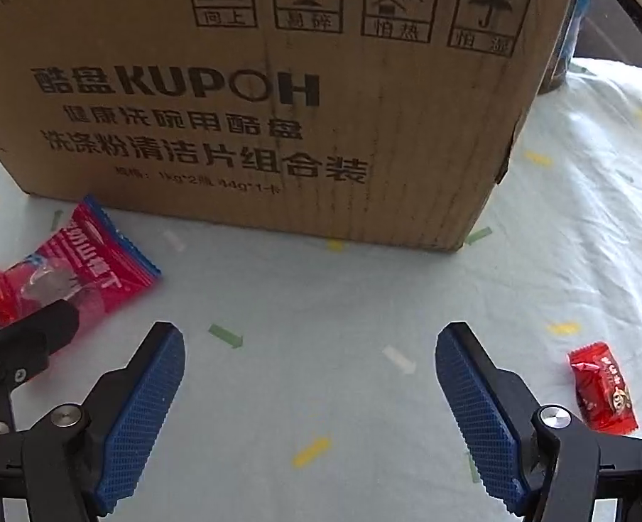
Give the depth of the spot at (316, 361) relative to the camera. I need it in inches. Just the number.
6.6
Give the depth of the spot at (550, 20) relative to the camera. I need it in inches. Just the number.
3.2
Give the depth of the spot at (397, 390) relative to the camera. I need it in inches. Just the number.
6.3
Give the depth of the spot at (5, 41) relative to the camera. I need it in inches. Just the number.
4.1
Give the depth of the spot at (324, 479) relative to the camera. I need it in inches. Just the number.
5.7
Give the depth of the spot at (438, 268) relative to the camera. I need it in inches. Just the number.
7.3
